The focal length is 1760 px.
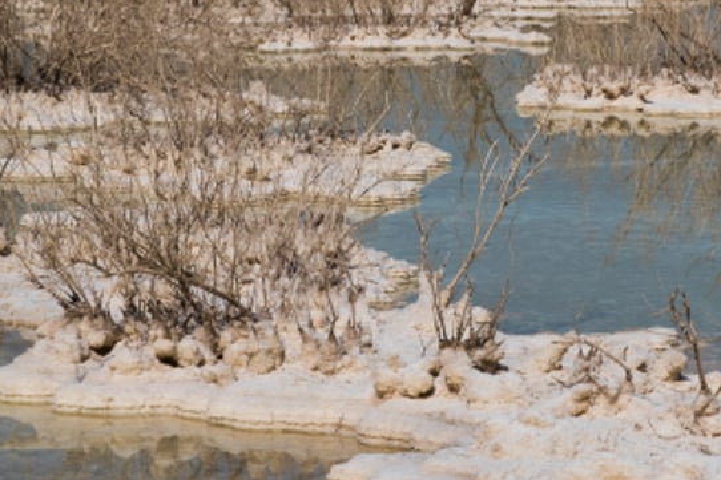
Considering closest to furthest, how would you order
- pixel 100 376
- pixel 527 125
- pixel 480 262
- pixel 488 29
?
pixel 100 376, pixel 480 262, pixel 527 125, pixel 488 29

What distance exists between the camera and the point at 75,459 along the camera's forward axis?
734cm

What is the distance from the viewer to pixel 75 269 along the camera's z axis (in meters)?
9.80

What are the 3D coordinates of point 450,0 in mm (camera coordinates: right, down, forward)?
(1632, -4356, 31943)

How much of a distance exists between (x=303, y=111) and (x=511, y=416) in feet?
27.0

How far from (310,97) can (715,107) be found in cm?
424

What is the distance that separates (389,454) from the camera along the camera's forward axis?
23.3 feet

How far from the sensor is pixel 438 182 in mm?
13809

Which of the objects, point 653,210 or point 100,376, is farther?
point 653,210

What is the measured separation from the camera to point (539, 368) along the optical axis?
7708 mm

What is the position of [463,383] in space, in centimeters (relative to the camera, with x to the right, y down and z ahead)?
(45, 62, 763)

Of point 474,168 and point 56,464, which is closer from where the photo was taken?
point 56,464

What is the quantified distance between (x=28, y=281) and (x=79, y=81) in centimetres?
908

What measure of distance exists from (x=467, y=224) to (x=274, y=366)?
394cm

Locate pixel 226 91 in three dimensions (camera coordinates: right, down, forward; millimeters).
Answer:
(-915, -1023, 12144)

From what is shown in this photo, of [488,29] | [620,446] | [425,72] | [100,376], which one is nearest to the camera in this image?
[620,446]

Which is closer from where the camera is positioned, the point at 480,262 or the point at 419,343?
the point at 419,343

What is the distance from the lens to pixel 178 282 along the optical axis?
8.38 m

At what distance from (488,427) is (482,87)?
14.1 meters

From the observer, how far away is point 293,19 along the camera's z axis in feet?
89.3

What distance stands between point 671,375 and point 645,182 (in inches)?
262

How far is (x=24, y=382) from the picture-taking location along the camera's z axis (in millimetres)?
8188

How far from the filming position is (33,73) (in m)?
19.5
